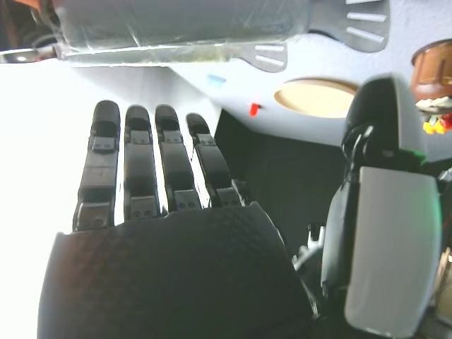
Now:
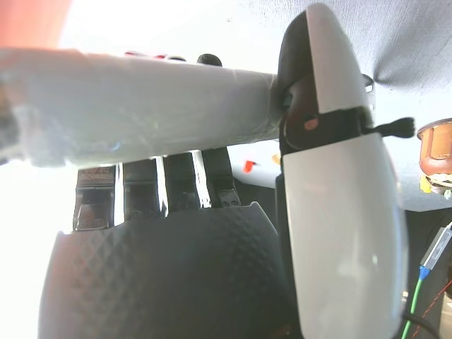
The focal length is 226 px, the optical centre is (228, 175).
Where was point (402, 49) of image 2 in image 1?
out of view
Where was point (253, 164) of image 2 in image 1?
[259, 108]
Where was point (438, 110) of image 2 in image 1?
[427, 30]
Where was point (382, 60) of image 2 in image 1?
out of view
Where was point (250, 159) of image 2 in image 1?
[255, 102]
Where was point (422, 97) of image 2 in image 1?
[409, 14]
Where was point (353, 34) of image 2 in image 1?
out of view
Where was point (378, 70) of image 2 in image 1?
out of view
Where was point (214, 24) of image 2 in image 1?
out of view
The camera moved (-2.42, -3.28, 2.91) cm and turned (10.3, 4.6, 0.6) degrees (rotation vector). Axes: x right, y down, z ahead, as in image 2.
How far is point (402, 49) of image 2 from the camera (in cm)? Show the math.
In image 1: out of view, so can't triangulate
Estimated depth ~ 12.9 cm
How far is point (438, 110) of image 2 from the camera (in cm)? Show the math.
In image 1: (427, 30)
Lens distortion: too large to triangulate
Estimated depth ~ 17.4 cm
